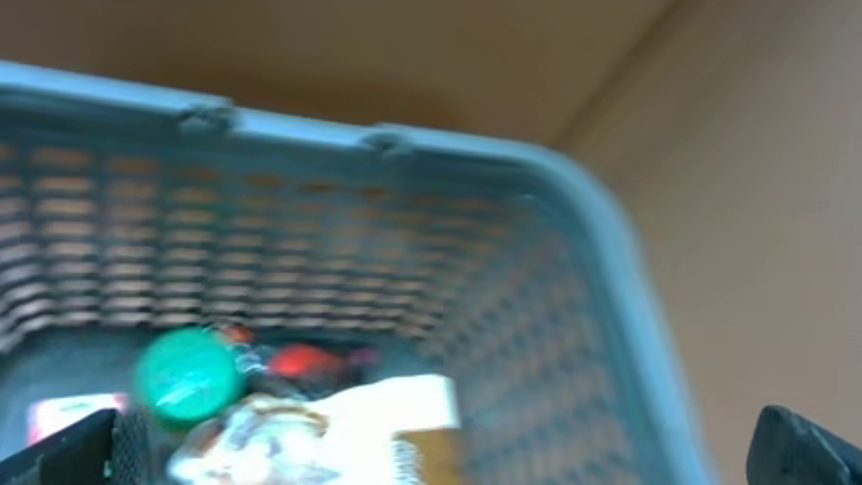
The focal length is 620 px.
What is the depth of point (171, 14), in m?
0.463
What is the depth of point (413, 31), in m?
0.537
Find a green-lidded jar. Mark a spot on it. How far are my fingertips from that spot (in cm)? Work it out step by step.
Where the fingertips would meet: pixel (437, 442), depth ≈ 9.5 cm
Green-lidded jar: pixel (188, 377), depth ≈ 41.7 cm
Forward = object depth − fingertip depth = 41.7 − 9.5 = 32.2 cm
Right of the fingertips ≈ -17.3 cm
Down from the fingertips ≈ 7.1 cm
Straight-line distance = √(forward² + right² + down²) = √(32.2² + (-17.3)² + 7.1²) = 37.2 cm
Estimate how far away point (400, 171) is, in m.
0.384
